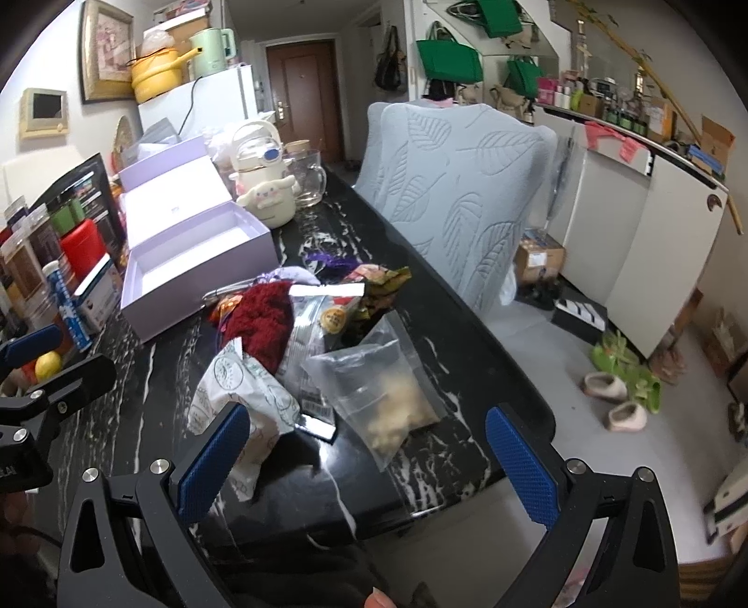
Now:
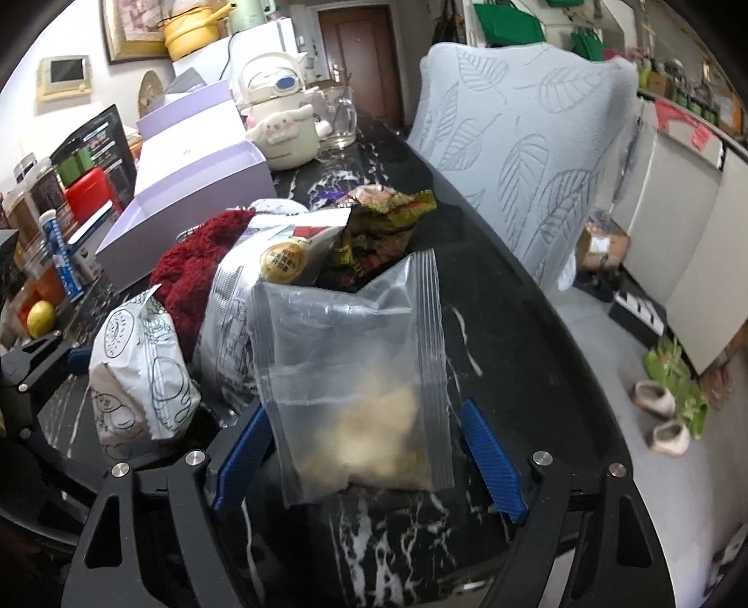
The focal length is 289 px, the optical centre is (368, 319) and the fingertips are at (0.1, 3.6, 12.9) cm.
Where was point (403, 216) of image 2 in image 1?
[392, 284]
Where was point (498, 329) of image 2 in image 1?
[456, 348]
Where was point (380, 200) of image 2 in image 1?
[378, 276]
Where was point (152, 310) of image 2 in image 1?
[243, 356]
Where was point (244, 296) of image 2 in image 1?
[318, 343]
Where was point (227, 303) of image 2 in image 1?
[306, 347]
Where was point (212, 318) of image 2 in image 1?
[295, 357]
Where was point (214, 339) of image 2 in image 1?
[297, 370]
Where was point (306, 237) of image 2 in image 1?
[343, 304]
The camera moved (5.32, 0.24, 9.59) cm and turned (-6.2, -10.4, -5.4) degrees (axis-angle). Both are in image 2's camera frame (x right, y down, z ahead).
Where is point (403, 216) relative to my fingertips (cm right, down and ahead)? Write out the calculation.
Match in image 1: (392, 284)
Lens distortion: small
Without the rotation = (392, 284) rotated by (6.2, 10.4, 5.4) degrees = (452, 255)
Parallax in x = 452 - 403 = 49 px
Pixels from centre = 452 - 368 = 84 px
Depth = (focal length * move right - pixels from centre * move ahead) / parallax = (289 * 5.32 - 84 * 9.59) / 49 = (1537.48 - 805.56) / 49 = 731.92 / 49 = 14.9 cm
Right of the camera: about 1.9 cm
Down from the camera: about -5.6 cm
From the fingertips = (right, down, depth) - fingertips = (1.9, -5.6, 14.9) - (0.1, 3.6, 12.9) = (1.8, -9.2, 2.0) cm
Is that point where the fingertips would close? no
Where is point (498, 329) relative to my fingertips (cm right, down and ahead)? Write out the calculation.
Match in image 1: (456, 348)
Lens distortion: too large to triangulate
Depth: about 14.9 cm
Right of the camera: about 7.2 cm
Down from the camera: about 0.5 cm
From the fingertips = (right, down, depth) - fingertips = (7.2, 0.5, 14.9) - (0.1, 3.6, 12.9) = (7.1, -3.1, 2.0) cm
Is that point where the fingertips would close? no
